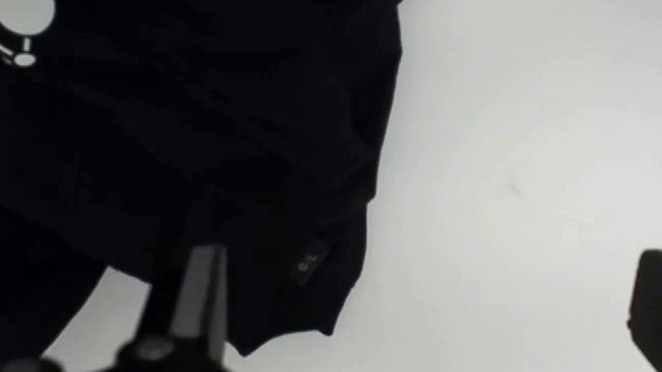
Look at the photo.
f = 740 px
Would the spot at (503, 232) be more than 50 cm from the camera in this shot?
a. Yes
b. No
b.
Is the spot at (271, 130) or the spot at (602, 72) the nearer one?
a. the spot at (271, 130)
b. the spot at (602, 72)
a.
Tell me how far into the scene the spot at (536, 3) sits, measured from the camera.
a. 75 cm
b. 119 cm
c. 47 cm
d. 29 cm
d.
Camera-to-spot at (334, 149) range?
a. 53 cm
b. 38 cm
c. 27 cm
c.
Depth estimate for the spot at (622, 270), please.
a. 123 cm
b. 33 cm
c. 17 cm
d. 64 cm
b.
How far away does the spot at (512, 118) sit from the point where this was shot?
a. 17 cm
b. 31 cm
b.
